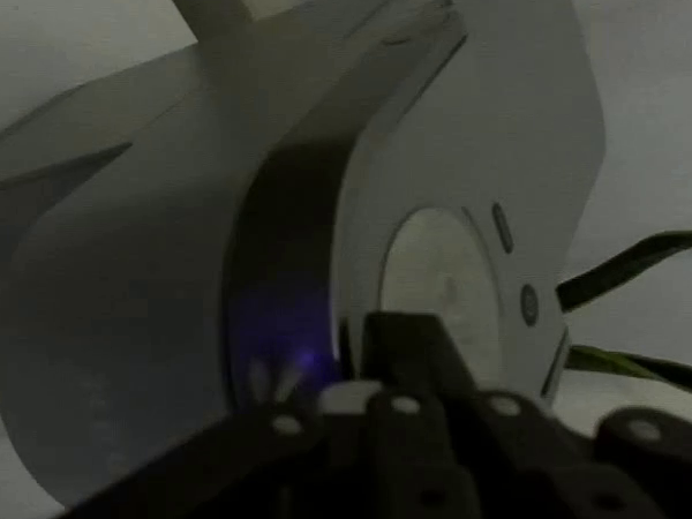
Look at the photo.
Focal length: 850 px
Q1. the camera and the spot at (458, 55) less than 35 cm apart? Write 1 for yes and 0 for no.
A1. 1

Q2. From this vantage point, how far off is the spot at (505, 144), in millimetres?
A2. It's about 278 mm away.

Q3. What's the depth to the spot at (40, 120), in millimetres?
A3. 432 mm or so.

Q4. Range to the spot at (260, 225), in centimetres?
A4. Approximately 18.8 cm.

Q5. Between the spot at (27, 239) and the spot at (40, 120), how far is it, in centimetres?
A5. 21.9 cm

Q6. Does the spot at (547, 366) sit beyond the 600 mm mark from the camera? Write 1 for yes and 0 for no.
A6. 0

